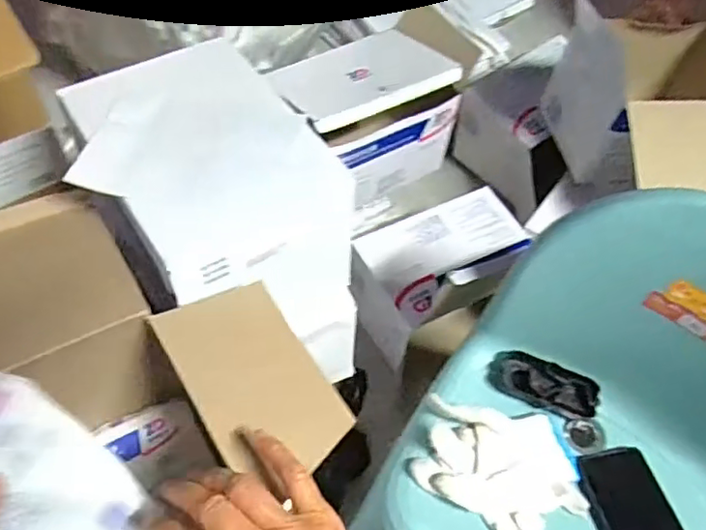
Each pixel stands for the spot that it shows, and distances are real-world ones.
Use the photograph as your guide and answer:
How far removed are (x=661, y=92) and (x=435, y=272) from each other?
552mm

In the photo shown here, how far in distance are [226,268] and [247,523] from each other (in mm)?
241

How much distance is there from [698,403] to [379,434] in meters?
0.458

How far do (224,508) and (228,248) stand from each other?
253mm

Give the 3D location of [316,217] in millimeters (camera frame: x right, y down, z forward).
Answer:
(-34, -45, 573)

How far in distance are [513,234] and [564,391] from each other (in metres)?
0.310

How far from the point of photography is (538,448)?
0.650 m

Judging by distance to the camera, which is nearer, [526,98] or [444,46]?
[444,46]

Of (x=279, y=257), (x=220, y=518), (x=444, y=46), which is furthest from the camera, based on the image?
(x=444, y=46)

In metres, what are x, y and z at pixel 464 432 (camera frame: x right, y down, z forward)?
(0.117, 0.176, 0.640)

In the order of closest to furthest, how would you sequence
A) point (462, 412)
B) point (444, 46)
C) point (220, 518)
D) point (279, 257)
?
1. point (220, 518)
2. point (279, 257)
3. point (462, 412)
4. point (444, 46)

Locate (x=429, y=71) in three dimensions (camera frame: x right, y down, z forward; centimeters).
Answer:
(11.0, -27.8, 87.5)

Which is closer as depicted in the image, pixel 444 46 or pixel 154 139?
pixel 154 139

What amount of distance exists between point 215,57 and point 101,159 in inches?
6.41

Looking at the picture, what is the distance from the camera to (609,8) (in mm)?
1187

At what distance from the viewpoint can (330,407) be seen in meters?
0.458

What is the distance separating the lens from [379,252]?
879 millimetres

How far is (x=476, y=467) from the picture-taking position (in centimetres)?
62.2

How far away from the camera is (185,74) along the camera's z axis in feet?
2.003

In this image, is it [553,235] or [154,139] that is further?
[553,235]

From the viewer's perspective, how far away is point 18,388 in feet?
1.365

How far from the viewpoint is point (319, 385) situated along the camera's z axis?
0.472 meters

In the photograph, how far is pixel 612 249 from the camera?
627 millimetres
